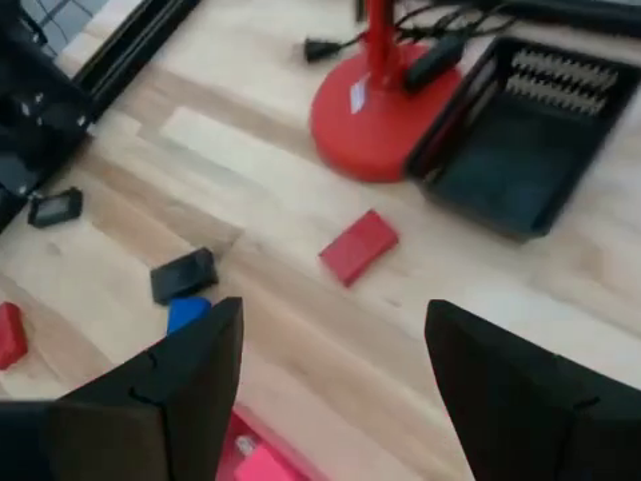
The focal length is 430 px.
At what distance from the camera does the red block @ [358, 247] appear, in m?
0.359 m.

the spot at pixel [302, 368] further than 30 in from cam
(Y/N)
N.

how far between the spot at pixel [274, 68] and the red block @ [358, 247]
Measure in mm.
261 mm.

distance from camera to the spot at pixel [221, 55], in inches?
21.1 in.

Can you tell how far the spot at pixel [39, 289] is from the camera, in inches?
17.8 in.

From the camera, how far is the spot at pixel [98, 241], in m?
0.460 m.

